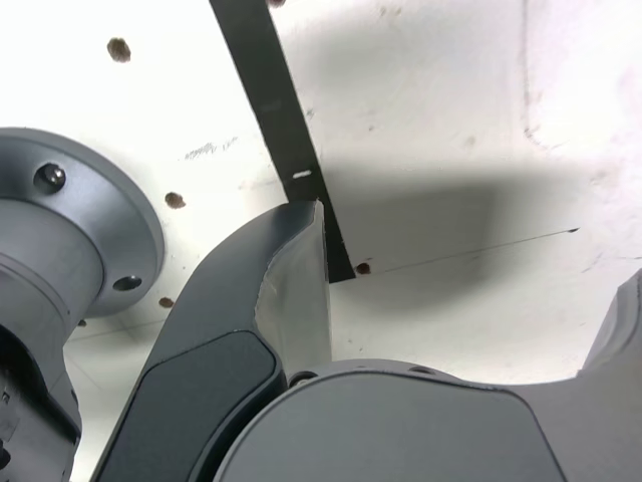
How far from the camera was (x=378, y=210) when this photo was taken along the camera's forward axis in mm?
194

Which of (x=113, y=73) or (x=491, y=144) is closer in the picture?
(x=113, y=73)

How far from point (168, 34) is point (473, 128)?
0.131m

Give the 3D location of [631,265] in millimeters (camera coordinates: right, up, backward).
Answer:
(177, -14, -218)

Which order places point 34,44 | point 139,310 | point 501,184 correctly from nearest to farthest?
point 34,44 < point 501,184 < point 139,310

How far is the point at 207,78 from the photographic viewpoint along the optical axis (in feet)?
0.514

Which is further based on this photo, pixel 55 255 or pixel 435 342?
pixel 435 342

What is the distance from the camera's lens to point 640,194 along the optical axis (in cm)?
19.2

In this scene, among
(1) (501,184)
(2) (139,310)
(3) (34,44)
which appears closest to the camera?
(3) (34,44)

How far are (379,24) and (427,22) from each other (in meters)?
0.018

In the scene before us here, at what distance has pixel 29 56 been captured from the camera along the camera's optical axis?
0.493 ft

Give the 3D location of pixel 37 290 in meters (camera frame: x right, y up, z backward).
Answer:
(-0.105, -0.018, -0.146)

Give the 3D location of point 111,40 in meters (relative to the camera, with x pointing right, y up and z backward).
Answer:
(-0.079, 0.077, -0.148)

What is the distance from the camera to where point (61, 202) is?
16.6 cm

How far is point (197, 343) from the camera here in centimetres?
7.4

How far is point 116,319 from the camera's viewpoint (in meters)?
0.234

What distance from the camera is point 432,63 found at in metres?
0.155

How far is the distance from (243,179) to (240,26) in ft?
0.208

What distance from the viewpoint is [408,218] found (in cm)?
19.7

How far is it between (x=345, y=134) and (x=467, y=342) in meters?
0.164

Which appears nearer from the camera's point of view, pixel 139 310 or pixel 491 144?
pixel 491 144

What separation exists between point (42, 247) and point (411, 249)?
0.552ft
